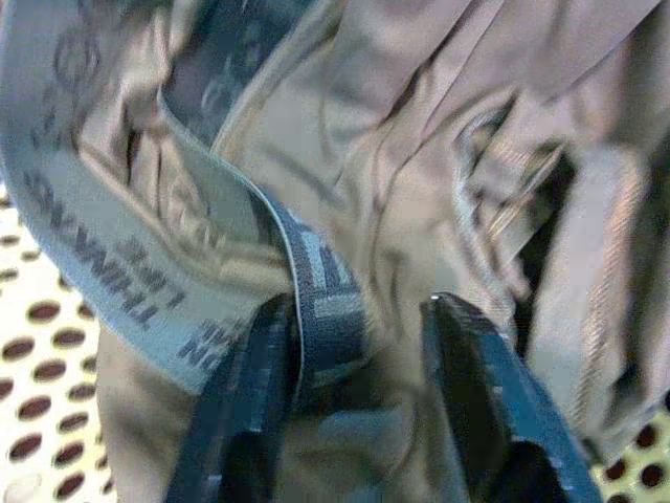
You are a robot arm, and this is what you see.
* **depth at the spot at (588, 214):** 11.8 cm.
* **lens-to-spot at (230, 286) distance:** 12.1 cm.
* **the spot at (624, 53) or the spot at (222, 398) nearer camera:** The spot at (222, 398).
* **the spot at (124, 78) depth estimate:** 12.6 cm.
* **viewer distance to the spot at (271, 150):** 12.9 cm.
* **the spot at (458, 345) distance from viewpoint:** 8.8 cm.
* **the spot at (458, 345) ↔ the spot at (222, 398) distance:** 4.7 cm.
